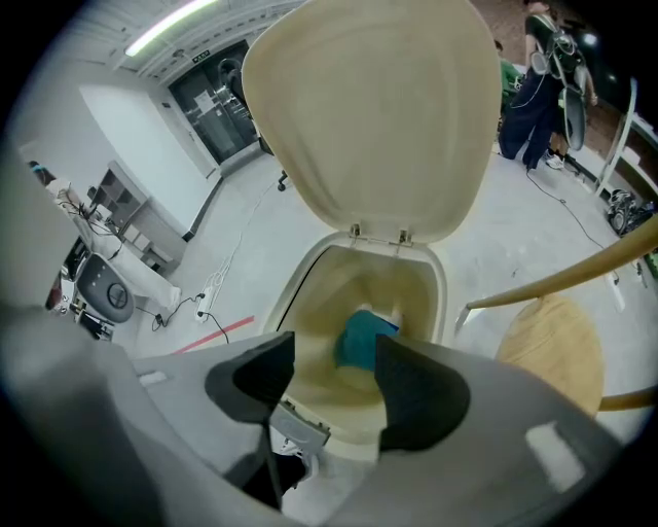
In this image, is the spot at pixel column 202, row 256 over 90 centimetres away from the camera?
Yes
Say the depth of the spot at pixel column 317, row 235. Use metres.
It's about 0.861 metres away.
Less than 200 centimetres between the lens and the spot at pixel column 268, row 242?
Yes
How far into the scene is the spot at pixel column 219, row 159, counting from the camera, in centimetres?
Roughly 278.8 centimetres.
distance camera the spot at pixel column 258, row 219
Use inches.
Looks like 46.0 inches.
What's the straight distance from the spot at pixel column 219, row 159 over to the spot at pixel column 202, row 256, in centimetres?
I'd say 320.3 centimetres.
